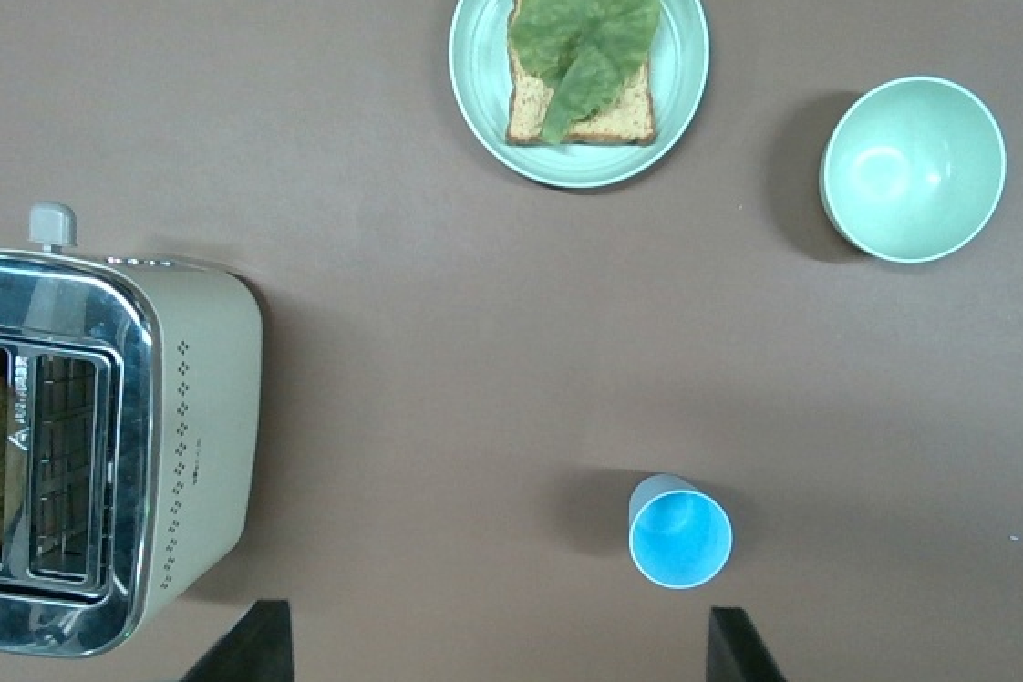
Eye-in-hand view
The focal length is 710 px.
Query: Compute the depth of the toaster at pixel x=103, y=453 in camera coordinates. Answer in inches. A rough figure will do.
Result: Approximately 17 inches.
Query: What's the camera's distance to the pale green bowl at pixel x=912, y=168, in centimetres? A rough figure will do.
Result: Approximately 56 centimetres.
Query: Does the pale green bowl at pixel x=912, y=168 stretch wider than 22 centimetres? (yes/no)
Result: No.
